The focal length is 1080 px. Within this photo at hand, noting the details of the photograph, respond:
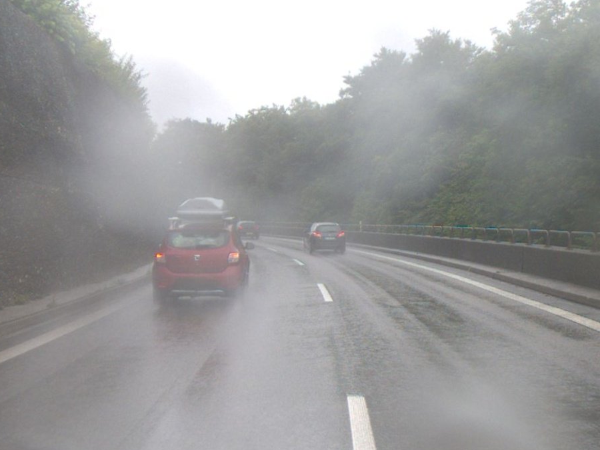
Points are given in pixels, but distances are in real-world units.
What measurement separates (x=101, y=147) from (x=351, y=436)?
2522 cm

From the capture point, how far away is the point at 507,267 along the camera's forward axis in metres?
29.3

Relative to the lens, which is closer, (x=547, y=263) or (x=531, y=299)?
(x=531, y=299)

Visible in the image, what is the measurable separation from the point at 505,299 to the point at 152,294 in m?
7.48

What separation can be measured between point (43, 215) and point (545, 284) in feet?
35.4

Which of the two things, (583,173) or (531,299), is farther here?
(583,173)

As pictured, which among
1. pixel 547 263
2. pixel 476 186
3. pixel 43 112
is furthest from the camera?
pixel 476 186

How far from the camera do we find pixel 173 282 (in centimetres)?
1877

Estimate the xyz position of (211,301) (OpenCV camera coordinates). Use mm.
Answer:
(-1536, 1252, 18721)

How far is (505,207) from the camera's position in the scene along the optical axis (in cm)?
4955

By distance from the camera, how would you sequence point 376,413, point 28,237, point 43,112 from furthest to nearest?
point 43,112 > point 28,237 > point 376,413

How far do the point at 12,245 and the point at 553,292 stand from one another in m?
11.2

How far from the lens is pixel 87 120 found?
30.7 meters

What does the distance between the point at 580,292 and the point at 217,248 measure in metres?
7.16

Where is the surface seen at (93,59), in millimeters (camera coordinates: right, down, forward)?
(-6939, -5302, 36179)

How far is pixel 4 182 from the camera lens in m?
19.9

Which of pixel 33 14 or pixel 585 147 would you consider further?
pixel 585 147

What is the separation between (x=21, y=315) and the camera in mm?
16936

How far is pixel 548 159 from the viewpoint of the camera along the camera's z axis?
47.6 metres

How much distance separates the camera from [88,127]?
31111mm

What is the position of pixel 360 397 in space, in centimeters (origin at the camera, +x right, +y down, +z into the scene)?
(54, 146, 955)

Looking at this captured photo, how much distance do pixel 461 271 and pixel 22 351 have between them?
21.7 metres

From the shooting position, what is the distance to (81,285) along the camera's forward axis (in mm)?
23778
